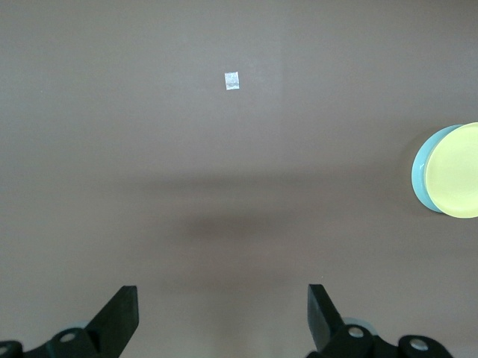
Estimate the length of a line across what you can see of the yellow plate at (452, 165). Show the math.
Real span ≈ 16.3 cm
Opposite edges: (451, 132), (451, 215)
Span in the image = 215 − 132 = 83 px
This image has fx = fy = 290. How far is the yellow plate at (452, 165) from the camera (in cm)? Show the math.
Distance = focal length × real span / span in the image = 290 × 16.3 / 83 = 57.0 cm
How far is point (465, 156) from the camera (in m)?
0.538
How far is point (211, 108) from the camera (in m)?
0.532
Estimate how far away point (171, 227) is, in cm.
58.4
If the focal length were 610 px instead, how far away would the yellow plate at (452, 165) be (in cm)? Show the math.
Distance = focal length × real span / span in the image = 610 × 16.3 / 83 = 119.8 cm
